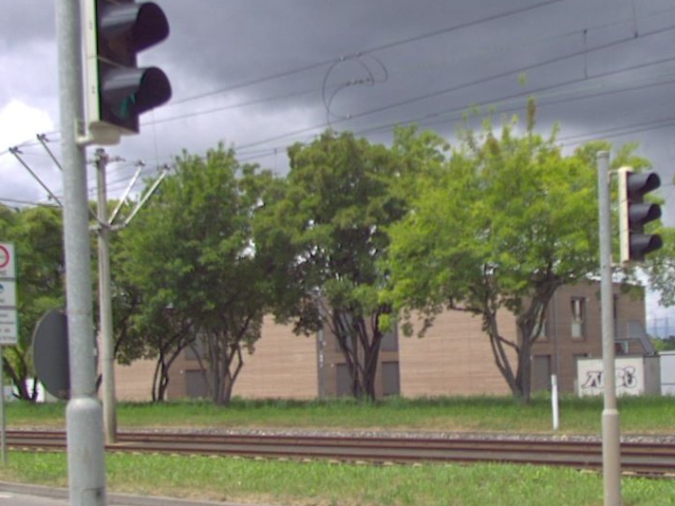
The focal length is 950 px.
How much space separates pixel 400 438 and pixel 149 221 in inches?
450

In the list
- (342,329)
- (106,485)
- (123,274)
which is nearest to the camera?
(106,485)

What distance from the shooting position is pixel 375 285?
27.0 meters

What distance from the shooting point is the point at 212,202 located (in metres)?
28.5

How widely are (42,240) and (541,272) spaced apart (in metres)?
18.6

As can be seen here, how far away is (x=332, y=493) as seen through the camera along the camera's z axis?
10313mm

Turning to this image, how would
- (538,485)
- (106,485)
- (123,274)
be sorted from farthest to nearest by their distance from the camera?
(123,274)
(106,485)
(538,485)

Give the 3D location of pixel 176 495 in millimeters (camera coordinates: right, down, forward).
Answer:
(-1990, 2897, 11525)

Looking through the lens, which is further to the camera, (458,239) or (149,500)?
(458,239)

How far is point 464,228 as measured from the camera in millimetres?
23448

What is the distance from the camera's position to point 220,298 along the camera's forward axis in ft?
96.5

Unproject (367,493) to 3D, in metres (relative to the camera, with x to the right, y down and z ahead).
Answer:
(0.34, 2.53, 10.09)

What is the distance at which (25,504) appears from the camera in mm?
12245

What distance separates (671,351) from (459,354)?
10.8 metres

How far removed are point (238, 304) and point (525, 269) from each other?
1162 cm

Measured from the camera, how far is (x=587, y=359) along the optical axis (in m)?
40.6

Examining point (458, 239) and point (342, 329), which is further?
point (342, 329)

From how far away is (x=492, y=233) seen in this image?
23.2 metres

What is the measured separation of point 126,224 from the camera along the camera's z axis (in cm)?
2952

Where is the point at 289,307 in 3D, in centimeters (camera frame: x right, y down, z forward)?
(-150, 164, 2958)

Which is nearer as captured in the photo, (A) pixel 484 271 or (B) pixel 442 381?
(A) pixel 484 271

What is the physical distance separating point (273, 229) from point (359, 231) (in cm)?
245

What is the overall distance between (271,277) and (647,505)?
20.9 m
